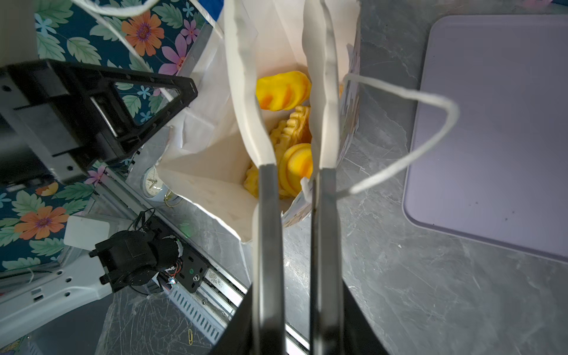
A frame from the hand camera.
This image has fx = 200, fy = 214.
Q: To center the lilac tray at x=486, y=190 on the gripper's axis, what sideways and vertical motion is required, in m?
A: 0.324 to the right and 0.092 down
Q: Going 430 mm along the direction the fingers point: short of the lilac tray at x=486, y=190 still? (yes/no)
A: no
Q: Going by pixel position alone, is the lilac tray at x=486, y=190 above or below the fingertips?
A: above
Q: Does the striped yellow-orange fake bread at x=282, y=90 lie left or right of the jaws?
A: left
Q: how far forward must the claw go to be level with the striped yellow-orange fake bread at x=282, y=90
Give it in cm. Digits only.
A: 21.6
